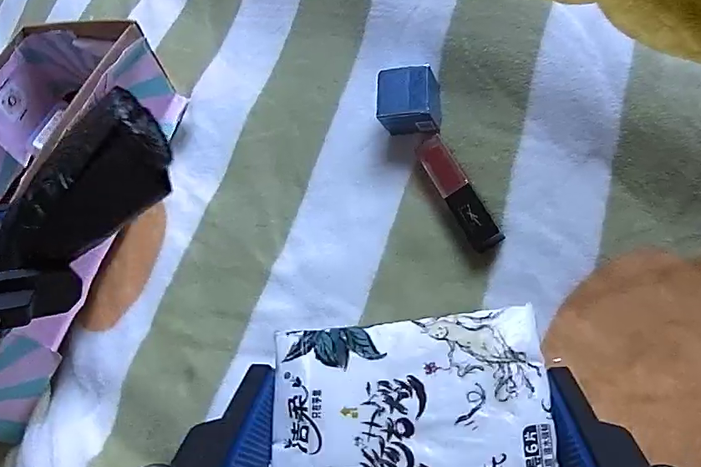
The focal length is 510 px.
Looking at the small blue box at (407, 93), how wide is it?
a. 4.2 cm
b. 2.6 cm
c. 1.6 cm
a.
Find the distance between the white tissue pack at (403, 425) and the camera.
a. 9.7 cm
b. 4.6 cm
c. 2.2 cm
a.
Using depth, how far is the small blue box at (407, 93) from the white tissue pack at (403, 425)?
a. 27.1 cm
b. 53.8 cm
a.
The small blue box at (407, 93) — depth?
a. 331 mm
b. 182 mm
a.
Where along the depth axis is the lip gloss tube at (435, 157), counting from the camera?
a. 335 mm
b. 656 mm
a.
